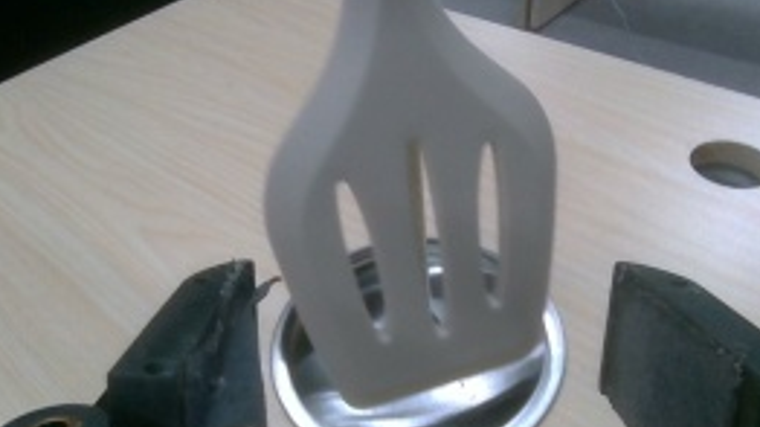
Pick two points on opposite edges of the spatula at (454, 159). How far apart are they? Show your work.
Real span ≈ 7.0 cm
Opposite edges: (274, 159), (552, 159)
Apparent span = 552 - 274 = 278 px
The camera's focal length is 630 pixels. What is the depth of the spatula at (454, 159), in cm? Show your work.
Distance from the camera = focal length × real span / apparent span = 630 × 7.0 / 278 = 15.9 cm
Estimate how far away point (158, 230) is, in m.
0.407
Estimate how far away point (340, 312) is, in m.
0.163
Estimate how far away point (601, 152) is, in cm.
42.3
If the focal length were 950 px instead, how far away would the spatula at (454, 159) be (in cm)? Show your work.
Distance from the camera = focal length × real span / apparent span = 950 × 7.0 / 278 = 23.9 cm
